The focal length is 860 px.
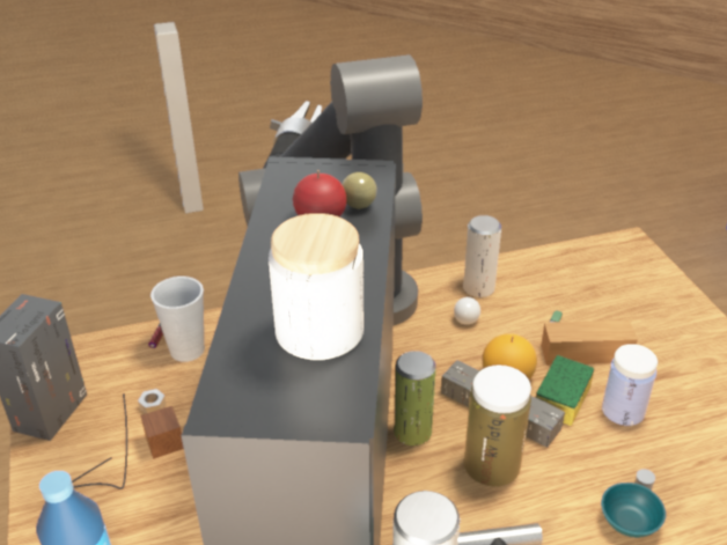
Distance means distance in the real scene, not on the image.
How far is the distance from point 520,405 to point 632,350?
0.23 meters

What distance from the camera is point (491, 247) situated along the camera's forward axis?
1.36 m

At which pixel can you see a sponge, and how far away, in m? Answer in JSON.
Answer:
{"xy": [566, 387], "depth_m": 1.208}

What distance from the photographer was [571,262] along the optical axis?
1507mm

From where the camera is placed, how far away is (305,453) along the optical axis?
765 mm

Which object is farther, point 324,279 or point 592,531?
point 592,531

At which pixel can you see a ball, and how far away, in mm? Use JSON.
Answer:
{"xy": [359, 190], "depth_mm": 1018}

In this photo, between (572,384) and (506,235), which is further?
(506,235)

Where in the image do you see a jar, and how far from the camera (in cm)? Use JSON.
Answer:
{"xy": [497, 425], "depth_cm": 104.5}

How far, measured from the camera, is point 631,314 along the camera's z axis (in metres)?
1.39

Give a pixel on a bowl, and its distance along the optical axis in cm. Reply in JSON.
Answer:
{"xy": [632, 509], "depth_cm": 108.6}

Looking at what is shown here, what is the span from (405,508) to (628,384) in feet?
1.24

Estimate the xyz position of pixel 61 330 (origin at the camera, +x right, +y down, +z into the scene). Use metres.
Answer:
(-0.404, 0.078, 1.170)

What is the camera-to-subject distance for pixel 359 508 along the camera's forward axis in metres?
0.81

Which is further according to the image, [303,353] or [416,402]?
[416,402]

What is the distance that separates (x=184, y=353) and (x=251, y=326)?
45.9cm

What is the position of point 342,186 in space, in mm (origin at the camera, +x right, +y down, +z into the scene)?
(-25, -99, 1002)

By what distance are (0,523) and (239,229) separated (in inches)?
47.94

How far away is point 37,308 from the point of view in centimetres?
114.5

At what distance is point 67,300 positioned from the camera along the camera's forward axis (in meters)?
2.58

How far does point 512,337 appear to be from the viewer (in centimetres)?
122.8
